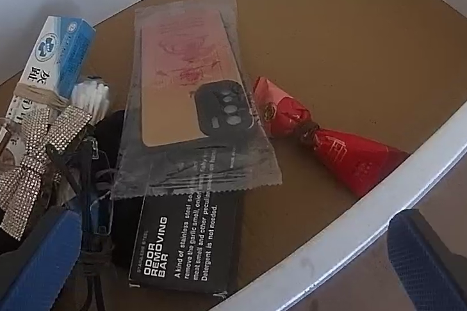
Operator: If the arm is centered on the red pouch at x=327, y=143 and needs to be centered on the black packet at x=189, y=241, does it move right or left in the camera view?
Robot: Left.
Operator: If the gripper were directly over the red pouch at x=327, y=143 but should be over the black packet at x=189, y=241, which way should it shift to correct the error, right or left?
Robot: Left.
